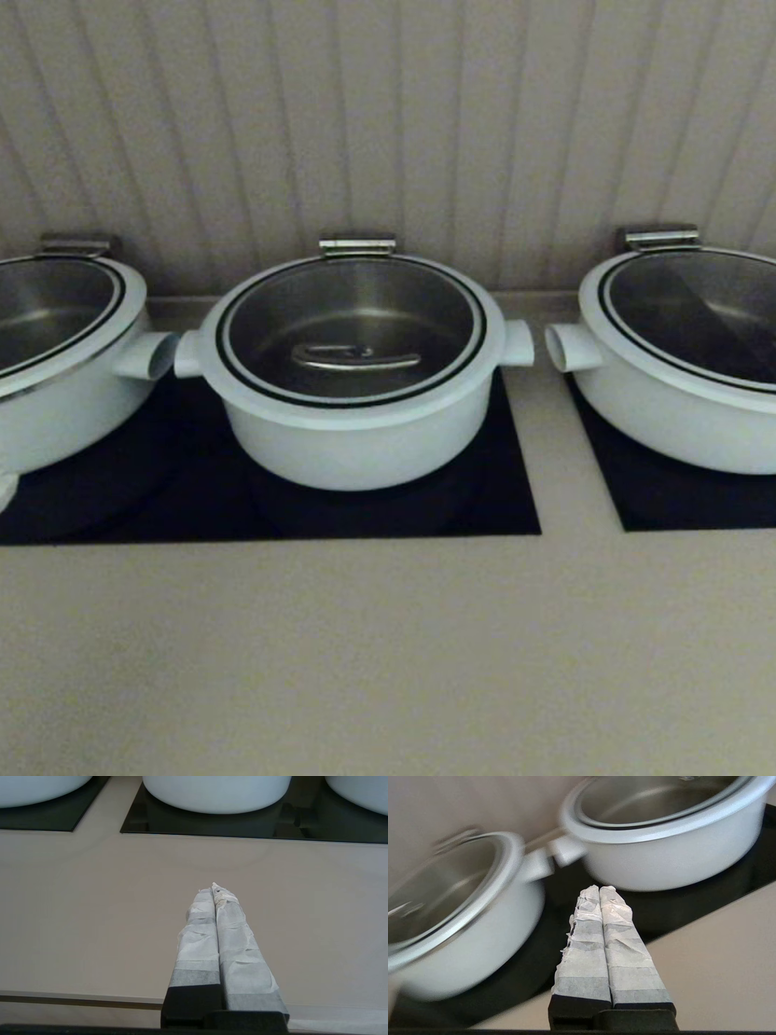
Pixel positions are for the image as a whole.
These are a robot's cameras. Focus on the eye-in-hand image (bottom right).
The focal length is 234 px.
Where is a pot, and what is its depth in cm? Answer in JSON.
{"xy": [672, 860], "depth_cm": 32.3}
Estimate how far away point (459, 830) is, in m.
0.551
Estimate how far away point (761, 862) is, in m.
0.355
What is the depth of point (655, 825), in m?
0.291
